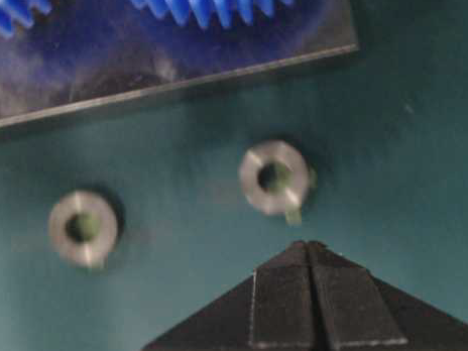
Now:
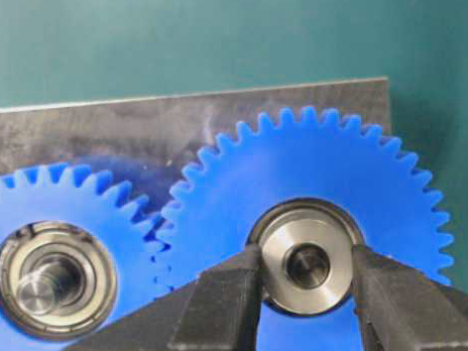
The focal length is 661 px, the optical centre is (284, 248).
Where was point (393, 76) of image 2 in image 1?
out of view
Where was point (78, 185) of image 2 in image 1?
out of view
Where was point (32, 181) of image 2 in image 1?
out of view
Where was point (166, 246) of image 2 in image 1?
out of view
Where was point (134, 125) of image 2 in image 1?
out of view
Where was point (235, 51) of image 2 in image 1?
out of view
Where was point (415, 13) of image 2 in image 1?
out of view
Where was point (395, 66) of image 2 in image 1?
out of view
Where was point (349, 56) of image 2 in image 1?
out of view
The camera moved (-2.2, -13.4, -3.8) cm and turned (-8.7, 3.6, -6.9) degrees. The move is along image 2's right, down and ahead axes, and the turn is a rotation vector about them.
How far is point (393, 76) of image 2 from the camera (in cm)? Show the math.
In image 1: out of view, so can't triangulate
Estimated depth ~ 24.3 cm
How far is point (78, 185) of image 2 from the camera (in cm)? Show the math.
In image 1: out of view, so can't triangulate
Estimated depth ~ 18.2 cm
